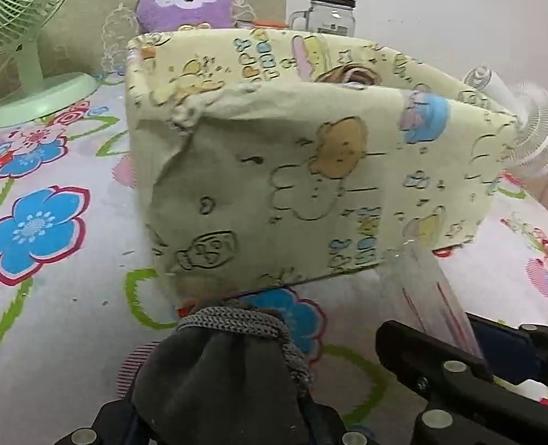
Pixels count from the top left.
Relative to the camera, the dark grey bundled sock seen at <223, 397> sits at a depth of 7.8 centimeters.
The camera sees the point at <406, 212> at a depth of 14.9 centimeters.
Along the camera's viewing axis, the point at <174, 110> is 8.2 centimeters out.
